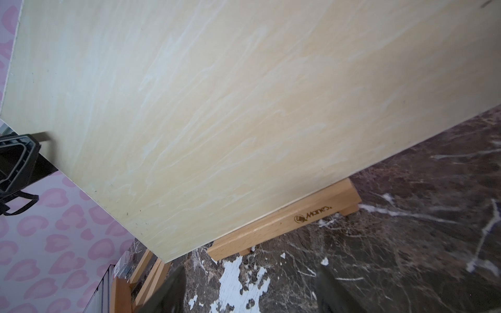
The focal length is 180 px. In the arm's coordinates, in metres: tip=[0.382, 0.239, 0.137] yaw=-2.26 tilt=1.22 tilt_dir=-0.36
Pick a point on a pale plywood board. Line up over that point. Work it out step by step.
Pale plywood board: at (206, 110)
Where the gripper would land: (338, 275)
Error right in the picture ~ -0.025 m
Error up in the picture ~ 0.106 m
Picture right, in the arm's axes = (cos(yaw), sin(yaw)) = (cos(-2.26), sin(-2.26)) = (-0.636, -0.772)
Picture up, in the arm's axes = (-sin(yaw), cos(yaw)) = (0.772, -0.636)
Move = error right * picture right + error up * picture up = -0.025 * (-0.636, -0.772) + 0.106 * (0.772, -0.636) = (0.098, -0.048) m
Goal = tip + move = (0.382, 0.239) + (0.098, -0.048) = (0.480, 0.191) m
Distance to move = sqrt(0.098**2 + (-0.048)**2) = 0.109 m
Lined up to begin with (within 0.02 m)? 0.109 >= 0.02, so no
